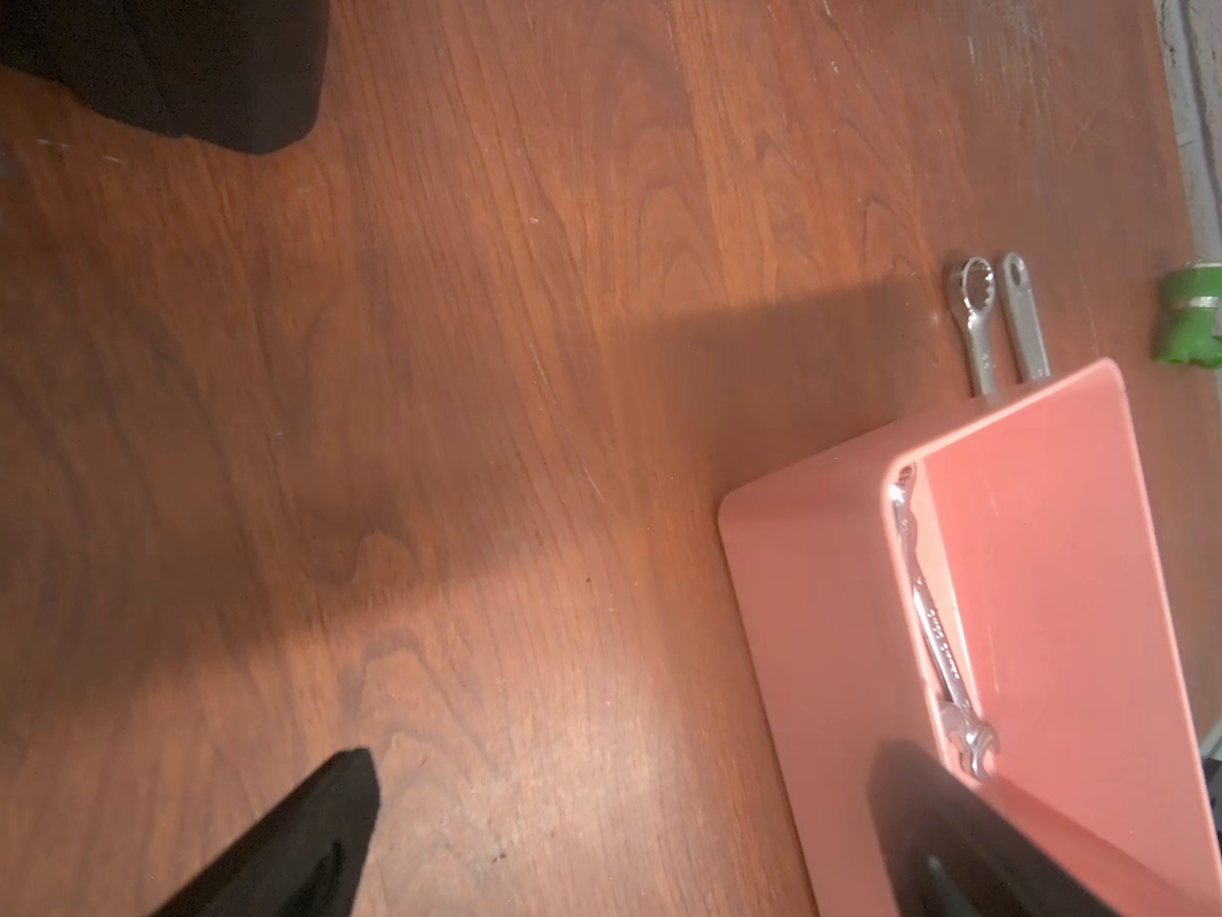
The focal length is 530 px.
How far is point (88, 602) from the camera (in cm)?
12.4
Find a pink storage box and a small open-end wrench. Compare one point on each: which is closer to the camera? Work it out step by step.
Pink storage box: pixel (1038, 547), depth ≈ 24.5 cm
Small open-end wrench: pixel (970, 286), depth ≈ 30.6 cm
Compare the depths: 24.5 < 30.6
Closer to the camera: pink storage box
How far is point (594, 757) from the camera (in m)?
0.18
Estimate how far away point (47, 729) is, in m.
0.12
